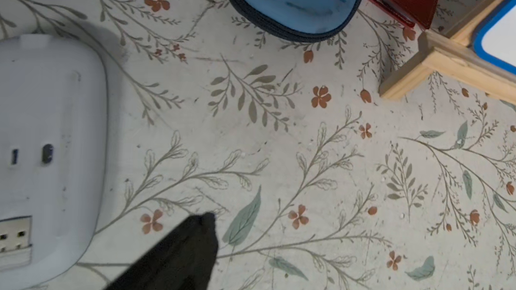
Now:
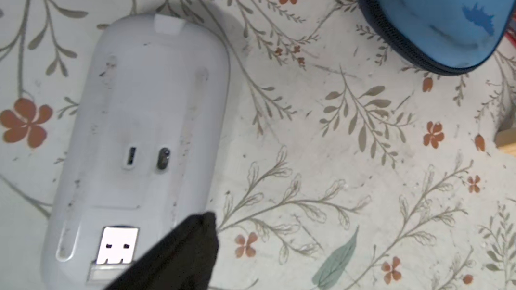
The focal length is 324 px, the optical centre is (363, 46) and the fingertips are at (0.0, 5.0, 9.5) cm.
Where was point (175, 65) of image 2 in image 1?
[45, 72]
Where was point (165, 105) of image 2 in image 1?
[41, 107]
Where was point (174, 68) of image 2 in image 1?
[45, 75]
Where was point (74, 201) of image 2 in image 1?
out of view
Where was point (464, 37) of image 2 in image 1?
[319, 7]
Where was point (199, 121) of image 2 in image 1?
[79, 116]
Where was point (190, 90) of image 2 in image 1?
[64, 91]
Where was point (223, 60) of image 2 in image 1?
[96, 63]
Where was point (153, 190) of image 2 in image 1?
[41, 181]
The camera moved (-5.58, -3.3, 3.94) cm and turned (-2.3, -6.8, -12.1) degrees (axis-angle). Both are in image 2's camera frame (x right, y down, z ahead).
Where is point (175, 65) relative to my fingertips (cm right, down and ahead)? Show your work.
Same point in image 1: (45, 72)
Lens distortion: small
Corrected for the turn = (45, 72) rotated by (2.3, 6.8, 12.1) degrees = (115, 0)
Parallax in y = 0 - 65 = -65 px
Pixels from centre = 0 - 46 = -46 px
Depth = (focal length * move down - pixels from centre * move ahead) / parallax = (324 * (-3.3) - (-46) * 3.94) / (-65) = (-1069.2 - (-181.24)) / (-65) = -887.96 / (-65) = 13.7 cm
Right of the camera = (x - centre x) * depth / focal length = (175 - 363) * 13.7 / 324 = -7.9 cm
Down from the camera = (y - centre y) * depth / focal length = (65 - 46) * 13.7 / 324 = 0.8 cm
Offset = (right, down, depth) - fingertips = (-7.9, 0.8, 13.7) - (0.0, 5.0, 9.5) = (-7.9, -4.2, 4.2) cm
Between the fingers? no
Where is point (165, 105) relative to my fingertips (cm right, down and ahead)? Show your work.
Same point in image 1: (41, 107)
Lens distortion: small
Corrected for the turn = (41, 107) rotated by (2.3, 6.8, 12.1) degrees = (107, 30)
Parallax in y = 30 - 105 = -75 px
Pixels from centre = 30 - 46 = -16 px
Depth = (focal length * move down - pixels from centre * move ahead) / parallax = (324 * (-3.3) - (-16) * 3.94) / (-75) = (-1069.2 - (-63.04)) / (-75) = -1006.16 / (-75) = 13.4 cm
Right of the camera ~ -8.2 cm
Down from the camera ~ 2.3 cm
Offset = (right, down, depth) - fingertips = (-8.2, 2.3, 13.4) - (0.0, 5.0, 9.5) = (-8.2, -2.7, 3.9) cm
Between the fingers? no
